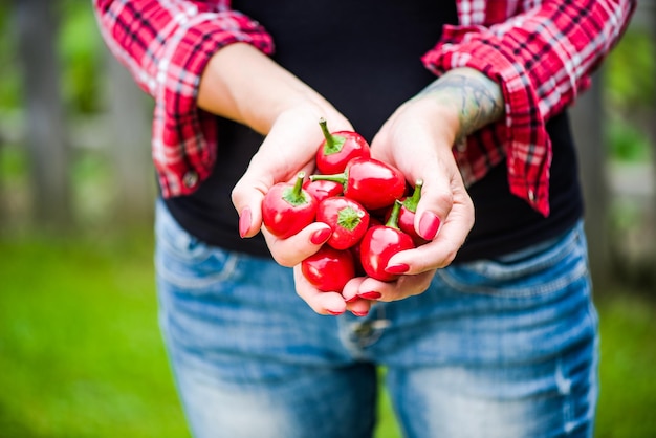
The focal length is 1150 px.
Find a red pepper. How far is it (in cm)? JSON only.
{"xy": [369, 182], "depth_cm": 94.4}
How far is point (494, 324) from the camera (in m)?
1.048
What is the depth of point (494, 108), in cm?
101.5
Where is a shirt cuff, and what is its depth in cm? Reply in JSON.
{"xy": [517, 108], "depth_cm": 99.9}
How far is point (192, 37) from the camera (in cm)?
104.0
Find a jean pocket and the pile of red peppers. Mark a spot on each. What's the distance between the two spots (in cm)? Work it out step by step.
Jean pocket: pixel (524, 269), depth ≈ 104.0 cm
Pile of red peppers: pixel (346, 211), depth ≈ 93.1 cm
Offset across the image ≈ 17.1 cm
Depth offset = 104.0 - 93.1 = 10.9 cm
Straight-line distance = √(offset across the image² + depth offset²) = √(17.1² + 10.9²) = 20.3 cm
